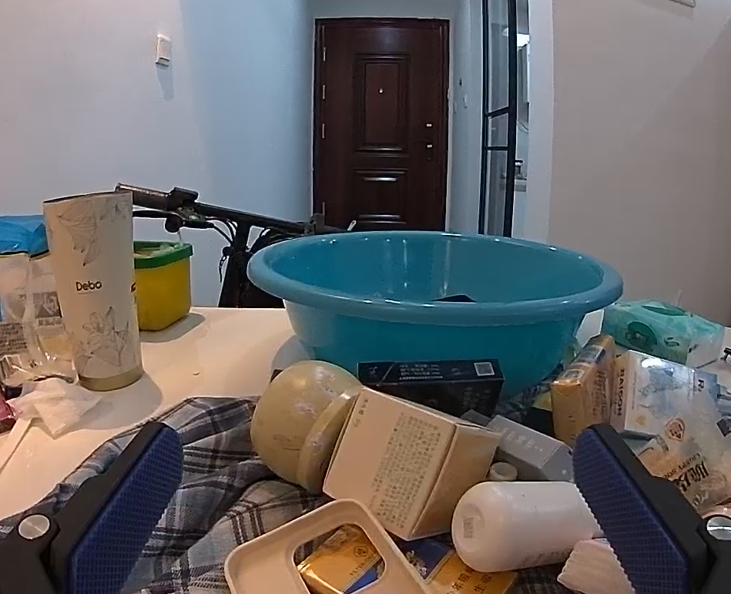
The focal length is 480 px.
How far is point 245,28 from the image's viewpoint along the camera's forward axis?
191.0cm

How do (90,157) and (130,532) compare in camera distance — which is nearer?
(130,532)

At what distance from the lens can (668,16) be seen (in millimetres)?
1263

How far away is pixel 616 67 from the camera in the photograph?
135.3 centimetres

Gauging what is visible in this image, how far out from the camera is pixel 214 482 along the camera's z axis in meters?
0.232

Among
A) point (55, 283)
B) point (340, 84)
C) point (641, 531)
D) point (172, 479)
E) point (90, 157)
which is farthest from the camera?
point (340, 84)

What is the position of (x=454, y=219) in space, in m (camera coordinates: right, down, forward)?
(0.738, -0.637, 3.846)

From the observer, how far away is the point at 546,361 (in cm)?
33.0

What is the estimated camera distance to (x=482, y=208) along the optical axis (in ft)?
10.130

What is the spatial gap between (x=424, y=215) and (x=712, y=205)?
284.1 centimetres

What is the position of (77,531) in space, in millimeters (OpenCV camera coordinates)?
(-50, 41, 64)

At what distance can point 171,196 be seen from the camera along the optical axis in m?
0.753

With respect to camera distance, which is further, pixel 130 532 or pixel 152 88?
pixel 152 88

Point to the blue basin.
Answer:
(440, 300)

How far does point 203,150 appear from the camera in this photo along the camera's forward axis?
5.347 ft

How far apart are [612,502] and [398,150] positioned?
414.0 cm

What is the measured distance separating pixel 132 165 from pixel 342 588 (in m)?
1.245

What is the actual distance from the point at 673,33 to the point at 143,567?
1.996m
